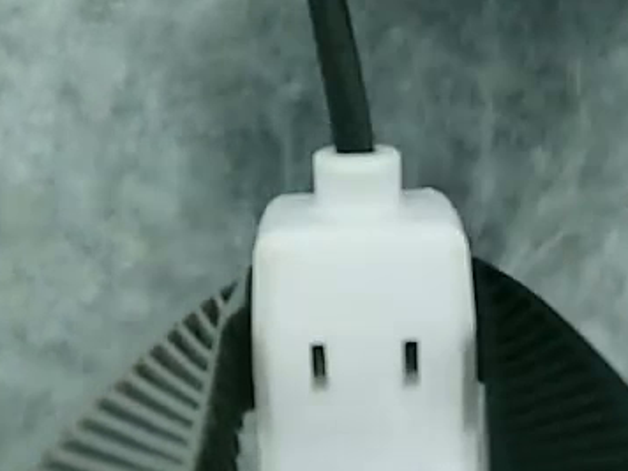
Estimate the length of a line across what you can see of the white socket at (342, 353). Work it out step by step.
Physical size ~ 2.9 cm
Edge pixels: (252, 358), (474, 346)
Apparent size = sqrt((474 - 252)**2 + (358 - 346)**2) = 222 px
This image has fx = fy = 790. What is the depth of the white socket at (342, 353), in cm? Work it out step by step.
Depth = focal length * physical size / apparent size = 790 * 2.9 / 222 = 10.3 cm
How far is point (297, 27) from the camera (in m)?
0.121
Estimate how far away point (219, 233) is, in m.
0.128
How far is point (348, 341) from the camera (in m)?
0.101
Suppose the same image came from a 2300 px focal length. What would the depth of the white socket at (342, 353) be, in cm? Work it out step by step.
Depth = focal length * physical size / apparent size = 2300 * 2.9 / 222 = 30.0 cm
